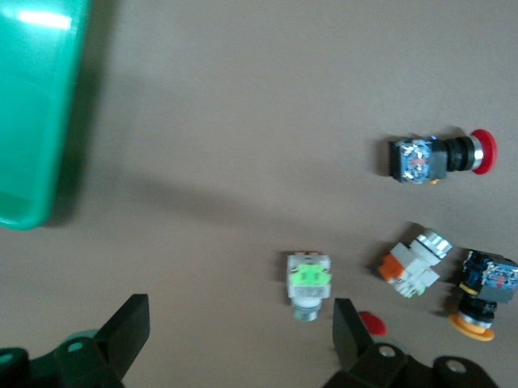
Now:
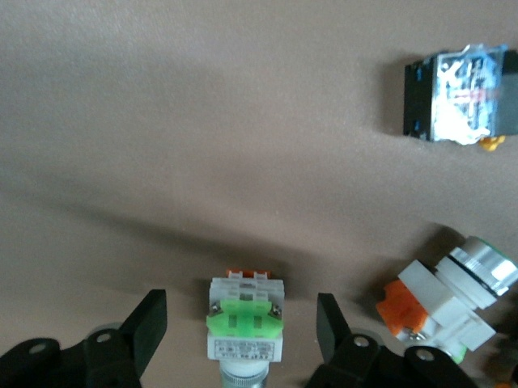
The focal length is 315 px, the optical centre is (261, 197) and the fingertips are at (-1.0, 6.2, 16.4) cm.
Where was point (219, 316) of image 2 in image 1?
[296, 274]
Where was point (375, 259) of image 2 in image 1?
[377, 242]
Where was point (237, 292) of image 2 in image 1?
[303, 261]
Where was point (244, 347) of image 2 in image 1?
[309, 290]
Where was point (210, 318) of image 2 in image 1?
[291, 275]
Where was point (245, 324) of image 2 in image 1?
[310, 278]
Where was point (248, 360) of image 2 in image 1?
[310, 298]
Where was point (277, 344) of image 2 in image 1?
[326, 288]
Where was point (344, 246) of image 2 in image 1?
[359, 235]
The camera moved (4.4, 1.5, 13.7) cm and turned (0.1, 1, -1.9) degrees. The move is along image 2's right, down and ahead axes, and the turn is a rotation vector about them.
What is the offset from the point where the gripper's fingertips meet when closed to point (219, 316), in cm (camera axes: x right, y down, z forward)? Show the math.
Match in image 1: (296, 274)
Lens distortion: small
Corrected for the turn = (296, 274) rotated by (-0.1, -1, 1.9) degrees = (288, 275)
Disparity in x = 288 − 219 = 69 px
Pixels from centre = 288 − 261 = 27 px
Depth = (focal length × move right − pixels from centre × move ahead) / disparity = (315 × 4.4 − 27 × 13.7) / 69 = (1386 − 369.9) / 69 = 1016.1 / 69 = 14.7 cm
Right of the camera = (x − centre x) × depth / focal length = (219 − 261) × 14.7 / 315 = -2.0 cm
Down from the camera = (y − centre y) × depth / focal length = (316 − 197) × 14.7 / 315 = 5.6 cm
From the fingertips = (right, down, depth) − fingertips = (-2.0, 5.6, 14.7) − (-1.0, 6.2, 16.4) = (-1.0, -0.6, -1.7) cm
Between the fingers? yes
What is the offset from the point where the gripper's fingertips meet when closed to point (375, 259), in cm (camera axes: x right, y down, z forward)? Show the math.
Match in image 1: (377, 242)
Lens distortion: small, but there's too little parallax to triangulate reliably
Estimated depth ≈ 16.8 cm
Right of the camera = (x − centre x) × depth / focal length = (375 − 261) × 16.8 / 315 = 6.1 cm
Down from the camera = (y − centre y) × depth / focal length = (259 − 197) × 16.8 / 315 = 3.3 cm
From the fingertips = (right, down, depth) − fingertips = (6.1, 3.3, 16.8) − (-1.0, 6.2, 16.4) = (7.1, -2.9, 0.4) cm
Between the fingers? no
